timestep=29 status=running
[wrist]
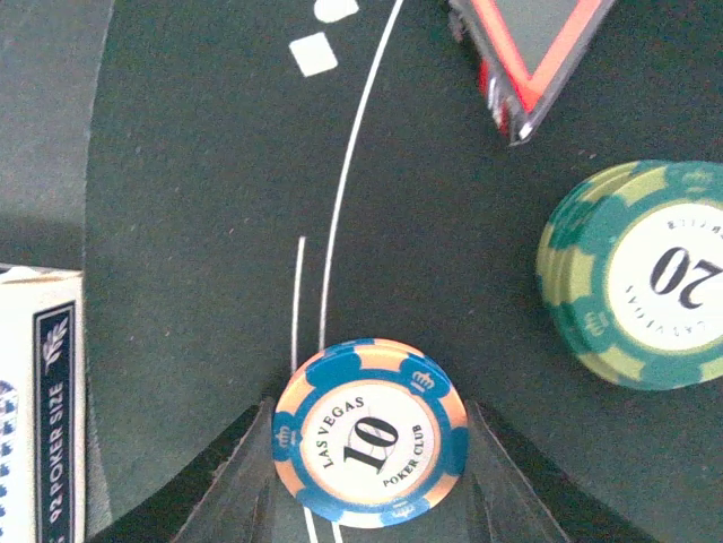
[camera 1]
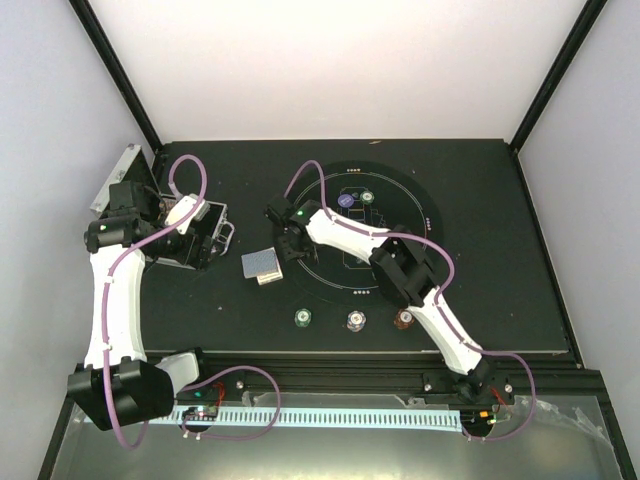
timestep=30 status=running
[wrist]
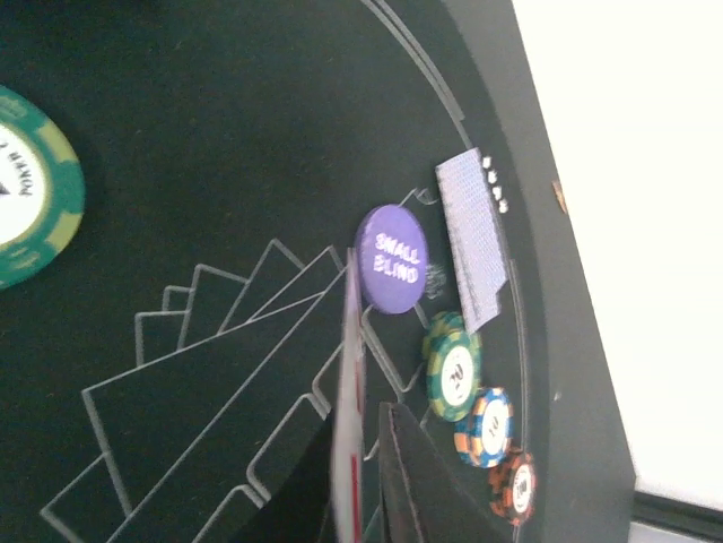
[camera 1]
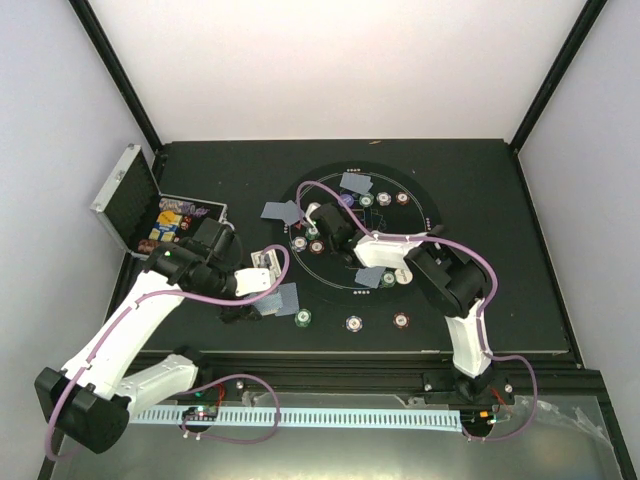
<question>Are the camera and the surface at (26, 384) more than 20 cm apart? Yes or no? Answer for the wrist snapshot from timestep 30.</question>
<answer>no</answer>
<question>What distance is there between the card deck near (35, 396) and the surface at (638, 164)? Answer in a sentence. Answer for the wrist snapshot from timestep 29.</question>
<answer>The estimated distance from the surface at (638, 164) to the card deck near (35, 396) is 12.1 cm.</answer>
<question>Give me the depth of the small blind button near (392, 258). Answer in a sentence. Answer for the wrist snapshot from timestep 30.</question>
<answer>The small blind button near (392, 258) has a depth from the camera of 18.8 cm.</answer>
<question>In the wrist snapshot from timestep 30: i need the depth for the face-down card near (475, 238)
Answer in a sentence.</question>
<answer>The image puts the face-down card near (475, 238) at a depth of 24.8 cm.</answer>
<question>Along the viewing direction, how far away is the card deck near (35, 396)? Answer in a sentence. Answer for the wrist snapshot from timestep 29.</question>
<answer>Relative to the camera, the card deck near (35, 396) sits at a depth of 8.1 cm.</answer>
